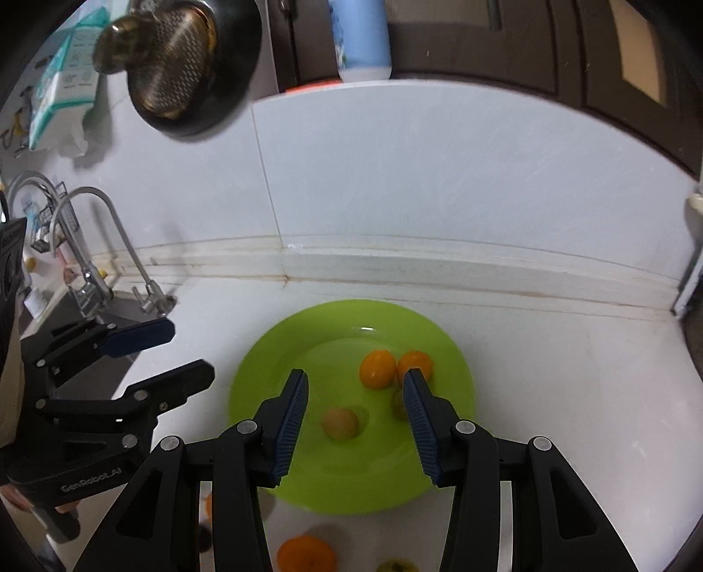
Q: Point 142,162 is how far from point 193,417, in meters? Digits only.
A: 0.390
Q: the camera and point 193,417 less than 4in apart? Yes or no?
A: No
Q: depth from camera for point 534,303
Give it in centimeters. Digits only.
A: 29.7
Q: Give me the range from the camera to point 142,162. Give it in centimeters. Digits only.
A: 28.9
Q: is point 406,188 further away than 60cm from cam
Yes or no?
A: No
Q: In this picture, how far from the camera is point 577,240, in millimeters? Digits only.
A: 253
